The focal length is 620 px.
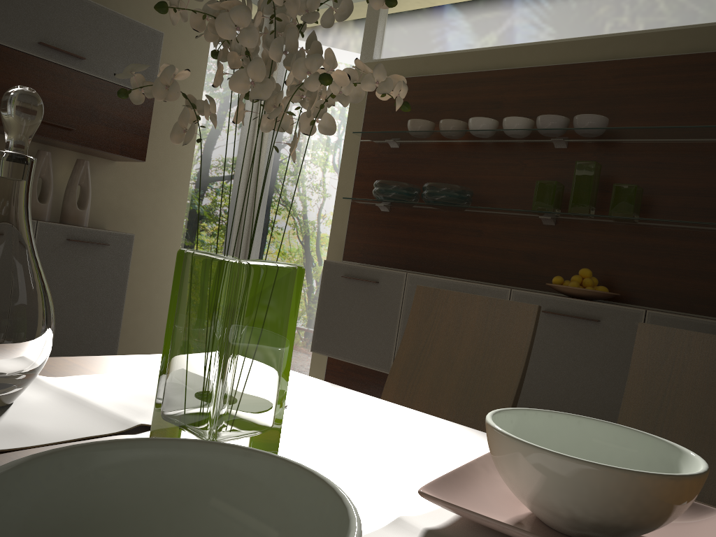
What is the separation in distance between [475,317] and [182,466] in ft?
3.92

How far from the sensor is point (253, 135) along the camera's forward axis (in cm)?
493

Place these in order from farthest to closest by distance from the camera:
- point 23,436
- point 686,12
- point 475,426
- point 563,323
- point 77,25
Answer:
point 77,25, point 686,12, point 563,323, point 475,426, point 23,436

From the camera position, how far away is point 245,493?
1.52 feet

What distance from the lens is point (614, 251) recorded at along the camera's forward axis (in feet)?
10.0

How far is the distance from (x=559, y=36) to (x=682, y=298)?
5.31 feet

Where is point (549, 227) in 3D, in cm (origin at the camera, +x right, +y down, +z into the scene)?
(101, -22, 327)

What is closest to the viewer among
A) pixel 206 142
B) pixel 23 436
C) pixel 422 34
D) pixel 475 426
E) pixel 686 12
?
pixel 23 436

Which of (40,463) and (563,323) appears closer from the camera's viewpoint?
(40,463)

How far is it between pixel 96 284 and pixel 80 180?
0.62 metres

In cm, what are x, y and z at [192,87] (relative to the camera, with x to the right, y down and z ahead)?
(-115, -126, 432)

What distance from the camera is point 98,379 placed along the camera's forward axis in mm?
1046

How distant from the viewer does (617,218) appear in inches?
111

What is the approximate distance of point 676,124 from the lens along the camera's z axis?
2926mm

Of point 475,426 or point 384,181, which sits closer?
point 475,426

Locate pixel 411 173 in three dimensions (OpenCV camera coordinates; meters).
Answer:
(0.33, -0.59, 3.84)

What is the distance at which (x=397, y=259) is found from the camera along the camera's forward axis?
3.85 meters

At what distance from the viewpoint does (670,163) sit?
293 centimetres

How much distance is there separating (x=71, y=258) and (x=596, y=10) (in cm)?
319

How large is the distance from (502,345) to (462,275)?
2064 mm

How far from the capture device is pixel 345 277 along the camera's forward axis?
361cm

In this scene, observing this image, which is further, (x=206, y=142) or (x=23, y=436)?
(x=206, y=142)

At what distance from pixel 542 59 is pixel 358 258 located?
1.61m
